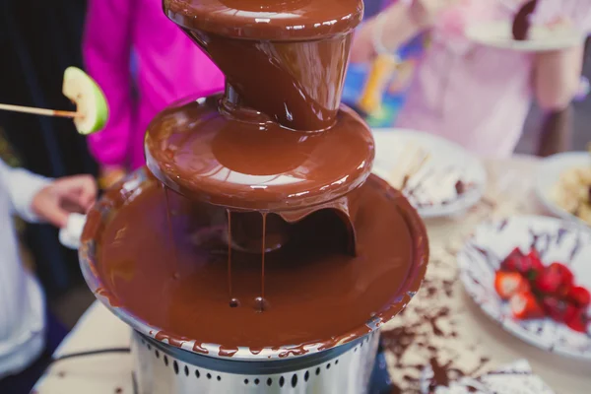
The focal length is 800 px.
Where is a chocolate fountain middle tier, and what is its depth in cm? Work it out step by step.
Position in the image: (256, 158)
Opposite edges: (146, 148), (370, 167)
Size in pixels = √((370 − 146)² + (167 − 148)²) = 225 px
Physical size ≈ 18.5 cm
Distance = focal length × physical size / size in pixels = 800 × 18.5 / 225 = 65.8 cm
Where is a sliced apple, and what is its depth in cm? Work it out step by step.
Position in the image: (86, 100)
Opposite edges: (72, 67), (98, 130)
Size in pixels = √((98 − 72)² + (130 − 67)²) = 68 px
Physical size ≈ 5.9 cm
Distance = focal length × physical size / size in pixels = 800 × 5.9 / 68 = 69.4 cm
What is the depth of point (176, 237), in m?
0.772
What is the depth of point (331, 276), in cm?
74.2
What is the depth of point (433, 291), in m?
0.997
